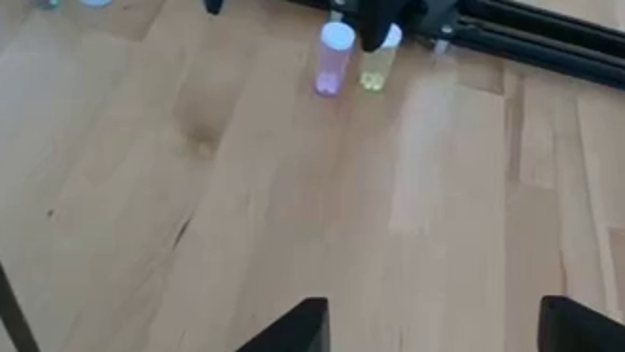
From the viewpoint of this photo, the point at (167, 326) is 39.7 cm away.
The distance from the camera to the point at (133, 241) comes out to 43.5 cm.
From where the picture was taken, the point at (572, 201) is about 51.0 cm away.
The point at (97, 299) sits 40.3 cm from the camera.
The nearer to the camera, of the point at (584, 133) and the point at (57, 150), is the point at (57, 150).
The point at (101, 95) has a depth from the camera of 51.7 cm.
The straight-line distance between the point at (57, 150) and the point at (101, 95) is 6.5 cm.
